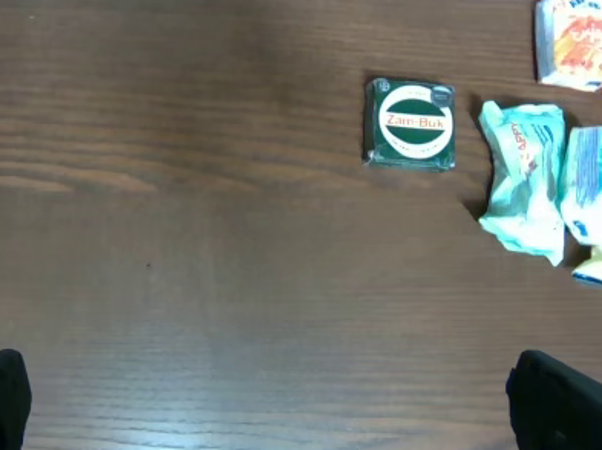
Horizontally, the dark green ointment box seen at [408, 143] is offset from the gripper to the right.
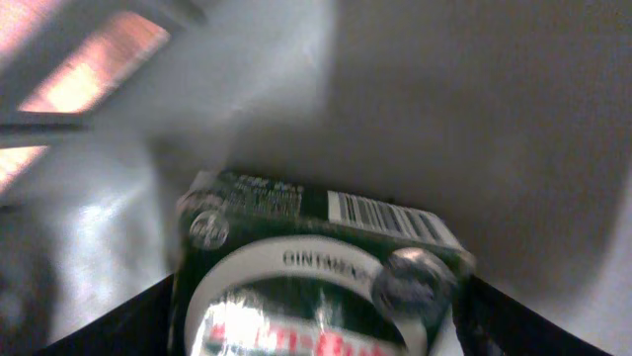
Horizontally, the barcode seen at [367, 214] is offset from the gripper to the right.
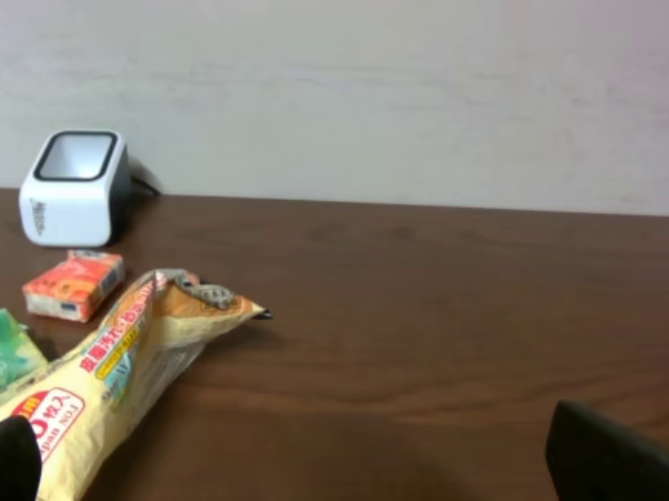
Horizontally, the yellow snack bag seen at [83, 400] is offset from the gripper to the left.
